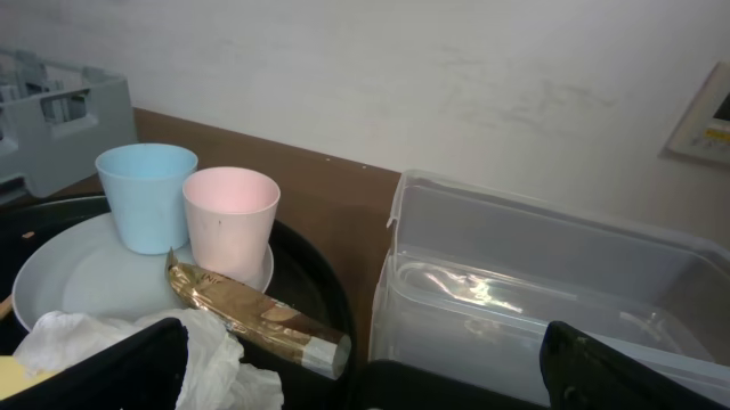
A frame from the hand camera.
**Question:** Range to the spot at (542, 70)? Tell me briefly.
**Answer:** Roughly 52.0 cm.

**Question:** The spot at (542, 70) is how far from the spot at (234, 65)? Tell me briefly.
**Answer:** Roughly 46.7 cm.

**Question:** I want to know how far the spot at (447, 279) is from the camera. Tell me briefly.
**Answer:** Close to 39.1 cm.

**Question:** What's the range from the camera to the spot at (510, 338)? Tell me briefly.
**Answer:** 22.3 cm from the camera.

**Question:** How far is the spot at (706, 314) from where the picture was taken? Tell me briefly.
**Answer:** 35.0 cm or so.

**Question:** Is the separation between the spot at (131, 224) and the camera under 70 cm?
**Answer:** yes

